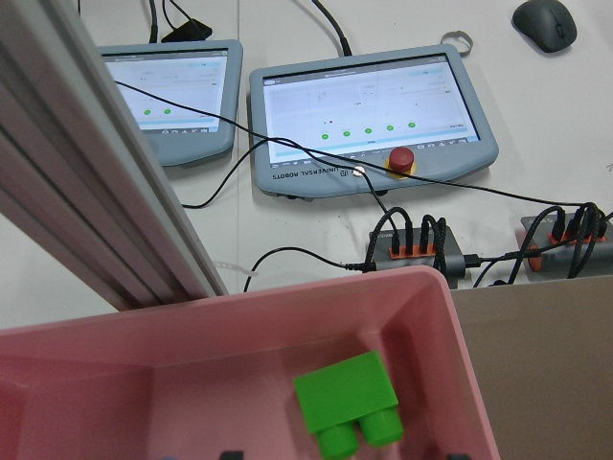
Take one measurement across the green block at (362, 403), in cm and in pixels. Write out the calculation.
True size ≈ 6.4 cm
Edges: (305, 423), (394, 392)
Size in pixels = √((394 - 305)² + (423 - 392)²) = 94 px
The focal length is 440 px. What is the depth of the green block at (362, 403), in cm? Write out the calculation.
Distance = focal length · true size / size in pixels = 440 · 6.4 / 94 = 30.0 cm
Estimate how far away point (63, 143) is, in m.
0.15
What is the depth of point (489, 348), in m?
0.35
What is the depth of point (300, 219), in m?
0.55
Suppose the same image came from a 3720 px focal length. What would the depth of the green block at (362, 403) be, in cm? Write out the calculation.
Distance = focal length · true size / size in pixels = 3720 · 6.4 / 94 = 253.3 cm
